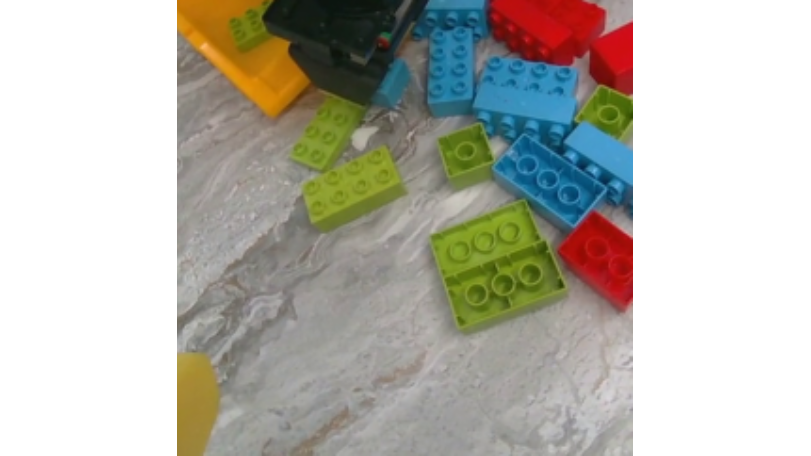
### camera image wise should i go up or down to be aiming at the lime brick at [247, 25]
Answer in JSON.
{"estimate": "up"}

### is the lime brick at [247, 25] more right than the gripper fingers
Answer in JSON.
{"estimate": false}

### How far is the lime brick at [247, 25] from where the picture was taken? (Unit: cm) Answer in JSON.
{"estimate_cm": 43.3}

